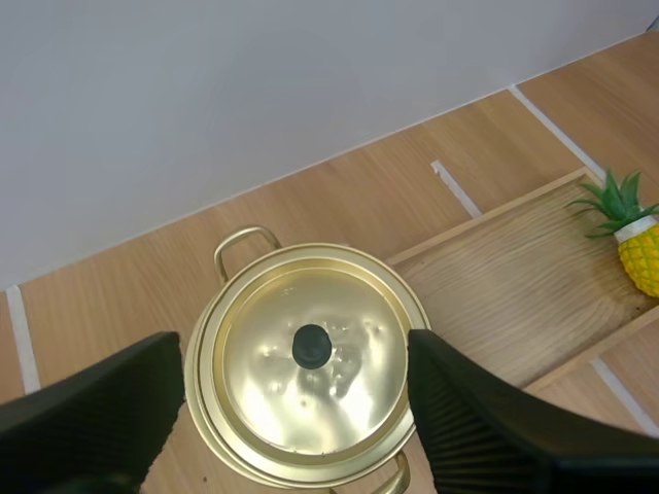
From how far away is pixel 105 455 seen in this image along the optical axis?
3.07 inches

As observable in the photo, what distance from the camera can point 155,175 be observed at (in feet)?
1.157

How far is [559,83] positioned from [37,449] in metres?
0.634

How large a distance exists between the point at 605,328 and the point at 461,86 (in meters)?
0.303

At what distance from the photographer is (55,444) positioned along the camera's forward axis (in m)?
0.065

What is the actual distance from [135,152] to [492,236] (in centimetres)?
34.1

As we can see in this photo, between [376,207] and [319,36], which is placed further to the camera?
[376,207]

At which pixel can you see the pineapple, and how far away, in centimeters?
[644, 258], 35.6 centimeters

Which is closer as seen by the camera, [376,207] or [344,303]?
[344,303]

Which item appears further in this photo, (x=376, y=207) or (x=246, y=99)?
(x=376, y=207)

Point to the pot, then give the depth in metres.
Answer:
(310, 395), 0.270 metres

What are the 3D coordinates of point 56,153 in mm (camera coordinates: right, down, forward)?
(-202, -66, 285)

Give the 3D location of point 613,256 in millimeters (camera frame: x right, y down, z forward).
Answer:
(279, 11, 401)

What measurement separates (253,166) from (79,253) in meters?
0.190

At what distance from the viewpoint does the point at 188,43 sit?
264 millimetres

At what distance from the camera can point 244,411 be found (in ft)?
0.889

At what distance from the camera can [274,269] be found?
31.4 cm

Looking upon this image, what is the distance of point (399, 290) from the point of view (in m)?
0.305

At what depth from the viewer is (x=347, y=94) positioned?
0.385 metres
